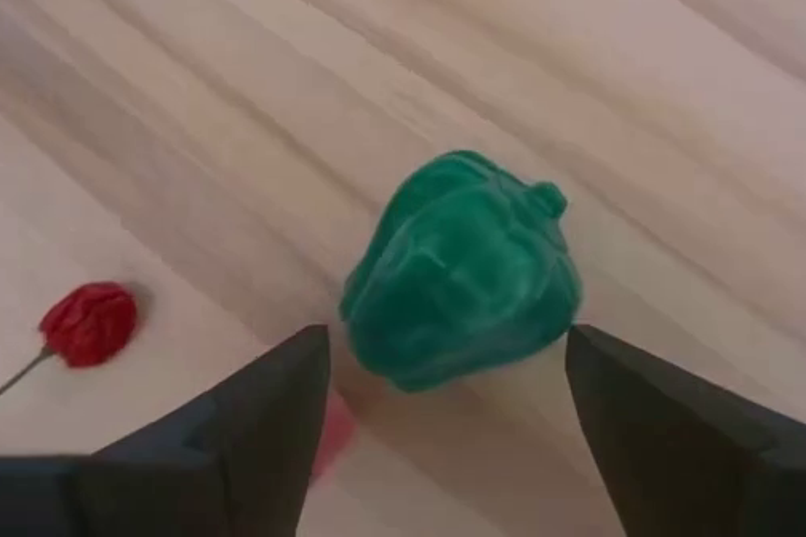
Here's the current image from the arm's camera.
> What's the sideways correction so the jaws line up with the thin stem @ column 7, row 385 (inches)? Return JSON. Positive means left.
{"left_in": 5.4}
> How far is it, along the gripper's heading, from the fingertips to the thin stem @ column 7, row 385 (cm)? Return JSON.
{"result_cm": 4.1}
